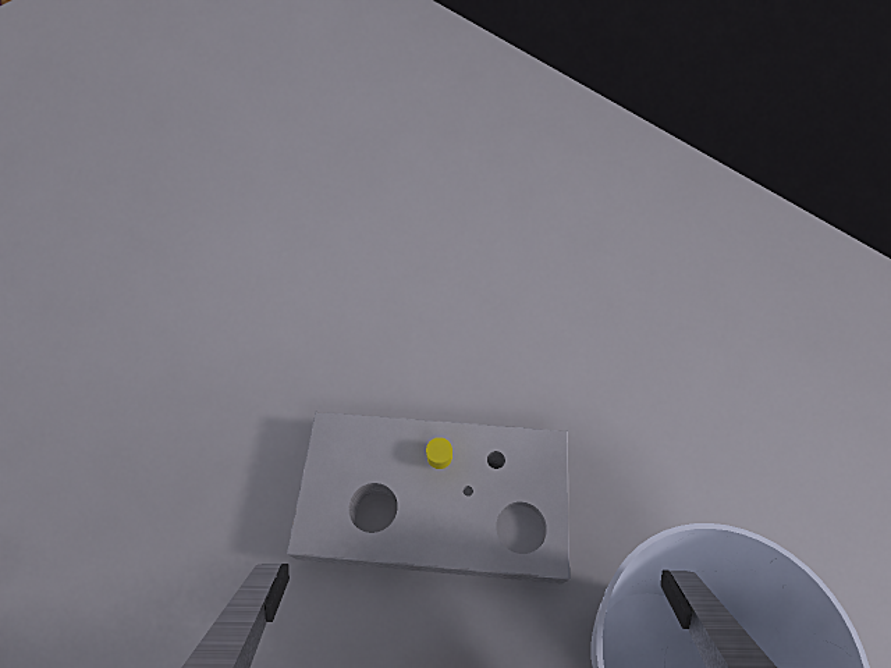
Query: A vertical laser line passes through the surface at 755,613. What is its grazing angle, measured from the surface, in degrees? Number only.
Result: 11
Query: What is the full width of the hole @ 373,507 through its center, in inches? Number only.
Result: 0.8
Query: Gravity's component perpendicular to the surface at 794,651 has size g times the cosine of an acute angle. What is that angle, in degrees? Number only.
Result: 80
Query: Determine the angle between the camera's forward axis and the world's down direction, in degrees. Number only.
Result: 28
